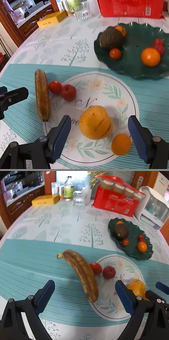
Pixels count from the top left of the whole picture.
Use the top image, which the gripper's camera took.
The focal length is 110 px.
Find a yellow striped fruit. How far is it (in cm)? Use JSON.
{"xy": [96, 122], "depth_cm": 14.8}
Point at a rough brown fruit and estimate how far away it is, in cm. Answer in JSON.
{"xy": [111, 40], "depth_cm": 24.3}
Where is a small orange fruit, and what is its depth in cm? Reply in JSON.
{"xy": [121, 144], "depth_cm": 14.5}
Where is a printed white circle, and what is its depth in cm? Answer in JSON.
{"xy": [127, 97], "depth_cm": 21.3}
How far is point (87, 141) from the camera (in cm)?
18.1
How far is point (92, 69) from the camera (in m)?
0.269
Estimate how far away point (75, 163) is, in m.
0.162
